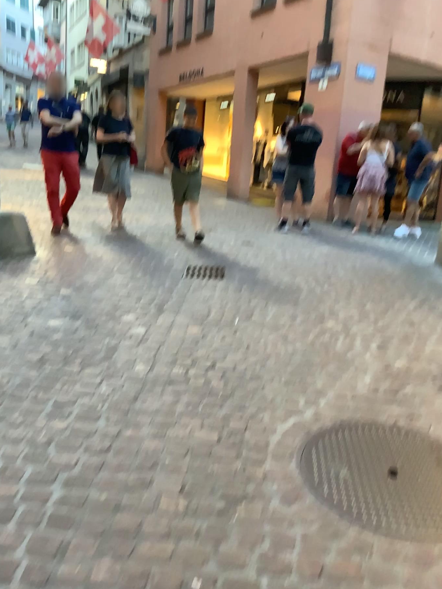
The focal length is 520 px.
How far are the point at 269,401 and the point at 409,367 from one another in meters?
0.96

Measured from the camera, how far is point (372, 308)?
403 centimetres

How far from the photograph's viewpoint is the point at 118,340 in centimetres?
312

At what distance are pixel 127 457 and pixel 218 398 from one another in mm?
621

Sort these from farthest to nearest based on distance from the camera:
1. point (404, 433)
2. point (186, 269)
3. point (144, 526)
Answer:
point (186, 269), point (404, 433), point (144, 526)

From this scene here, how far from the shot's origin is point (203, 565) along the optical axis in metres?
1.52

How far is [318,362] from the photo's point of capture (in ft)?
9.79

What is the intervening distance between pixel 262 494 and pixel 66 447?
783mm

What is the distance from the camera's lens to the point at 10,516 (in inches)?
66.3

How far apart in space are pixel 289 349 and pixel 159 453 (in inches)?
51.1

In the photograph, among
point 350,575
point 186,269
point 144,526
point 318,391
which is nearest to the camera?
point 350,575

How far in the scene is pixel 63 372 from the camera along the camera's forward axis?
8.73 feet

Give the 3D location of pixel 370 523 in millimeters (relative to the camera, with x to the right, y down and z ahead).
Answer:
(491, 754, 1722)

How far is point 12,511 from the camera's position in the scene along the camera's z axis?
1703 mm

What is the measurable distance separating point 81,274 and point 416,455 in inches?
122

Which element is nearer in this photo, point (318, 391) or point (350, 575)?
point (350, 575)

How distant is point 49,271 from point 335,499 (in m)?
3.26

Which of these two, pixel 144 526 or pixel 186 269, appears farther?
pixel 186 269

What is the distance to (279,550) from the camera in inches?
62.5

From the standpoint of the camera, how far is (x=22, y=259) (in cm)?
465

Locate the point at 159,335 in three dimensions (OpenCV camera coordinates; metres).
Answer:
(-0.39, 0.26, 3.27)

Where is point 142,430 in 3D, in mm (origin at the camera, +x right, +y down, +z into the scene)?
(-331, 575, 2205)
